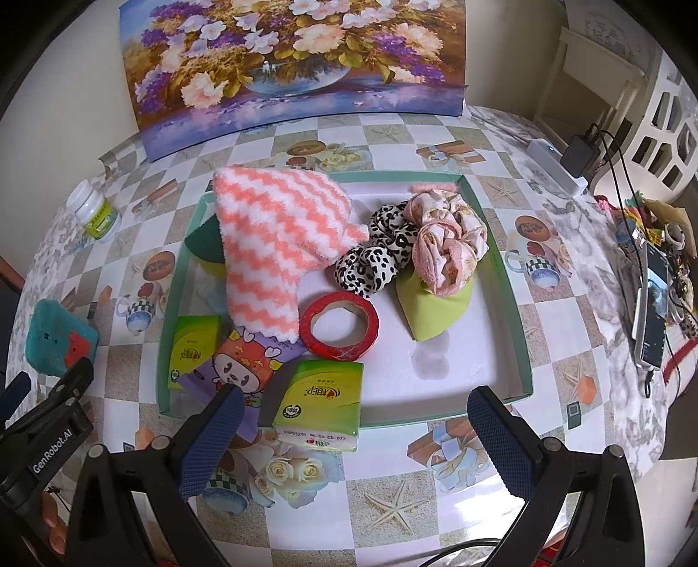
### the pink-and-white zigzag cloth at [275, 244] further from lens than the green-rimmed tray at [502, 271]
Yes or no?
No.

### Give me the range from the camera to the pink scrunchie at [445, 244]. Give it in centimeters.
Roughly 17.2 centimeters.

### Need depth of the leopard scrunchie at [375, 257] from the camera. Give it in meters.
Roughly 0.193 meters.

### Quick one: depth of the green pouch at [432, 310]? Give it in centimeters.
Roughly 19.0 centimeters.

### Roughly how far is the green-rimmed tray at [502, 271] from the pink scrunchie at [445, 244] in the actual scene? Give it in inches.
Roughly 2.9 inches.

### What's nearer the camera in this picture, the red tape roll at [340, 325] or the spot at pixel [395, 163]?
The red tape roll at [340, 325].

